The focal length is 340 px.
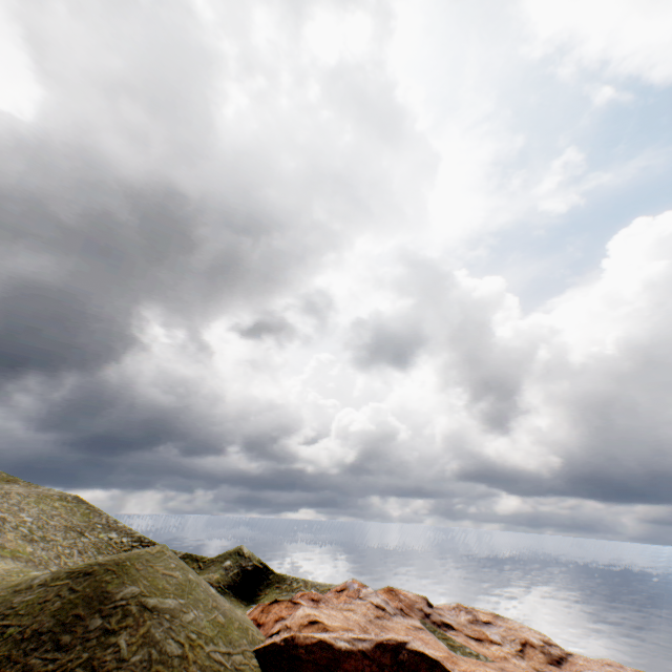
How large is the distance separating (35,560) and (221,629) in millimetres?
26318

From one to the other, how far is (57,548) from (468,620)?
46.9m

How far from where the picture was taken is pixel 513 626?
1560 inches

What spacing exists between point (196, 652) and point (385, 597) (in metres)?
21.6

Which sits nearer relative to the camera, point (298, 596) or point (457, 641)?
point (298, 596)

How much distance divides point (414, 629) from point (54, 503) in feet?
162

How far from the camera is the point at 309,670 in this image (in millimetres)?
20016

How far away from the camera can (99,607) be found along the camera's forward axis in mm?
18125

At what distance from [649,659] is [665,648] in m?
10.8

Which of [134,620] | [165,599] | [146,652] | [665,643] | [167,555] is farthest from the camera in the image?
[665,643]

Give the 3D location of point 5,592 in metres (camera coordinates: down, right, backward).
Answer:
(15.22, -19.58, -19.92)

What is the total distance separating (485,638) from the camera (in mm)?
35750

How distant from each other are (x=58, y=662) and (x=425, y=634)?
26838 mm

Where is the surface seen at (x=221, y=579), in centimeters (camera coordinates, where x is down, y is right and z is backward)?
(2659, -1258, -3675)

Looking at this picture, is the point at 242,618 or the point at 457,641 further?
the point at 457,641

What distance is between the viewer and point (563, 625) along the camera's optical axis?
78625 millimetres

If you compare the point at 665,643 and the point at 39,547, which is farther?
the point at 665,643

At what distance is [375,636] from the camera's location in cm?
2172

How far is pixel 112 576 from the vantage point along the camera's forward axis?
1995 centimetres

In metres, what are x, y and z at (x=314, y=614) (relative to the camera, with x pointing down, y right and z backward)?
(20.30, -1.57, -24.47)

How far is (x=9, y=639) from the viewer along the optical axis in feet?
53.2

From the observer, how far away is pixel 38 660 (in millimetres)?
15391

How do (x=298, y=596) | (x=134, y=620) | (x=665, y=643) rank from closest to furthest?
(x=134, y=620), (x=298, y=596), (x=665, y=643)
